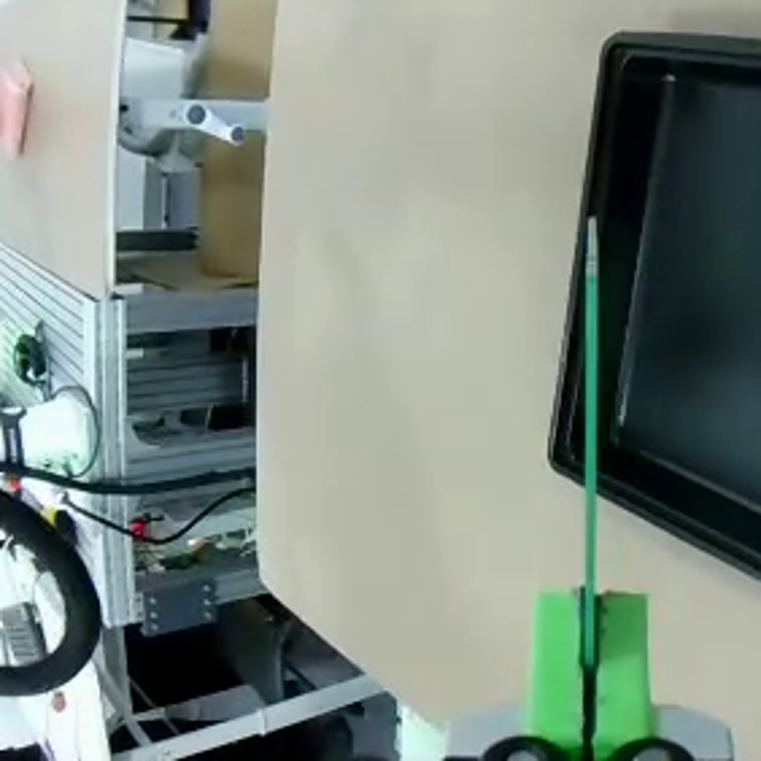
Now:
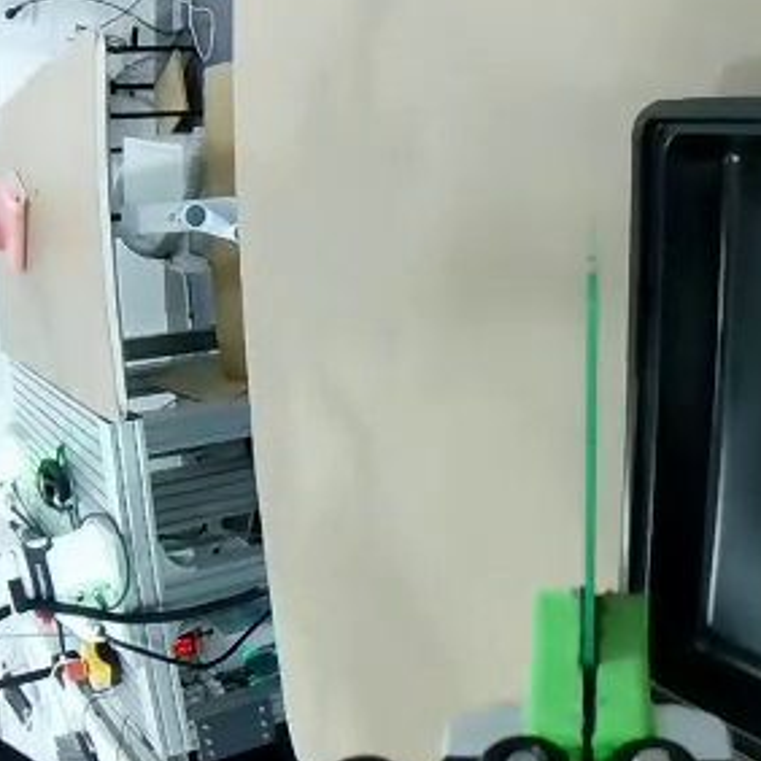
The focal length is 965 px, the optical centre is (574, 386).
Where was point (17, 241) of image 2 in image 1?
[16, 127]
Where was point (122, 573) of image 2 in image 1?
[91, 444]
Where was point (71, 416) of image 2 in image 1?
[54, 295]
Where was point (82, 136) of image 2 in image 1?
[99, 29]
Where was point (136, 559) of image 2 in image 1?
[105, 433]
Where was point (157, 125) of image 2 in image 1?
[155, 30]
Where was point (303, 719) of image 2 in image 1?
[272, 539]
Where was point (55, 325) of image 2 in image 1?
[48, 207]
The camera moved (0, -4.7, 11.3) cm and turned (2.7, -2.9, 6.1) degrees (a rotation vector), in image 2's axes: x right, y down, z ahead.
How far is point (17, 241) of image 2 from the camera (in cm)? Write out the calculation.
Match in image 1: (16, 127)
Lens distortion: too large to triangulate
Depth by eye ≈ 175.0 cm
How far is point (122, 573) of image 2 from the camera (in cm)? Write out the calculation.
Match in image 1: (91, 444)
Lens distortion: too large to triangulate
Depth by eye ≈ 140.4 cm
